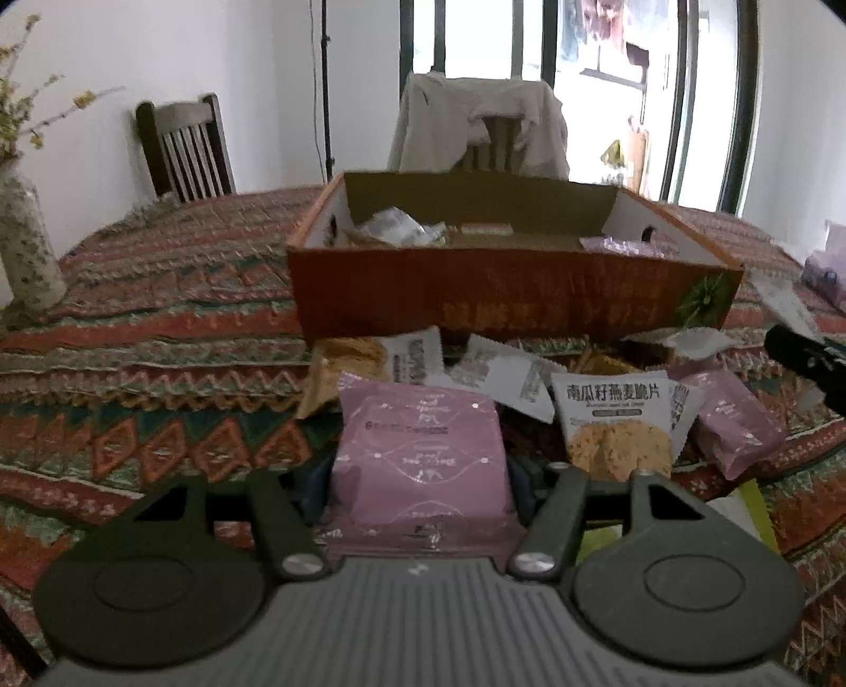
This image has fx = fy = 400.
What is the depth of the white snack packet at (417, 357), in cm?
22.8
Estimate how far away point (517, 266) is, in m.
0.218
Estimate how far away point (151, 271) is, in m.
0.363
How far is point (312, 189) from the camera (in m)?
0.593
